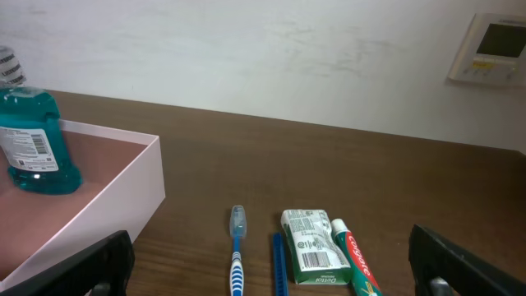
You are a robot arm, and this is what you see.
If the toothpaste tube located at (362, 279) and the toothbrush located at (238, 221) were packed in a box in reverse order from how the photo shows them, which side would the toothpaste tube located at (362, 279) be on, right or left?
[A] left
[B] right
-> [A] left
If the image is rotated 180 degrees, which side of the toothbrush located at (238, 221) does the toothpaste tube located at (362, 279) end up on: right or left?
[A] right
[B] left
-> [B] left
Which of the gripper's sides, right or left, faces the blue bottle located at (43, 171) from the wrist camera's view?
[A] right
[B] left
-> [B] left
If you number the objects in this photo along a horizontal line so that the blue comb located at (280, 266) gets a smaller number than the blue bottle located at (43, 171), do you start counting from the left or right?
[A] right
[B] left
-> [A] right
